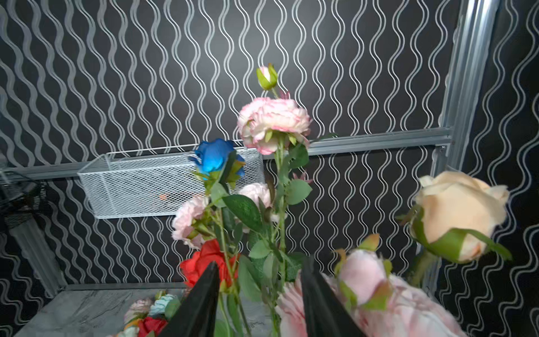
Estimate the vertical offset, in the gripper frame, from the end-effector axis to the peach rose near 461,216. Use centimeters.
Up by 0.4 cm.
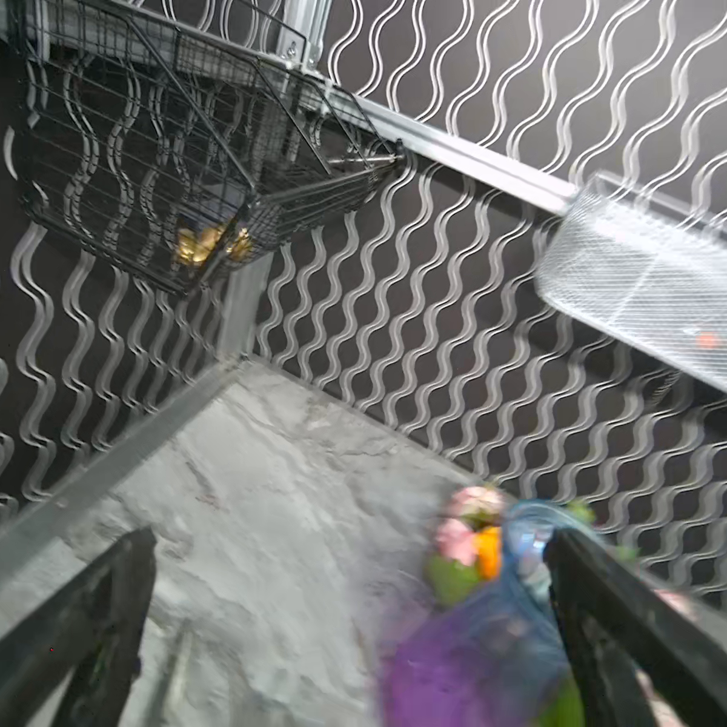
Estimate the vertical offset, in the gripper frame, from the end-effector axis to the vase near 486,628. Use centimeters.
Down by 19.6 cm.
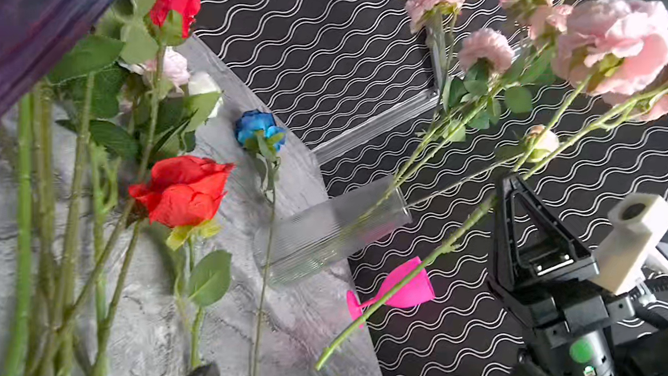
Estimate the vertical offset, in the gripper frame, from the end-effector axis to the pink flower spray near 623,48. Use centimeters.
Up by 5.7 cm.
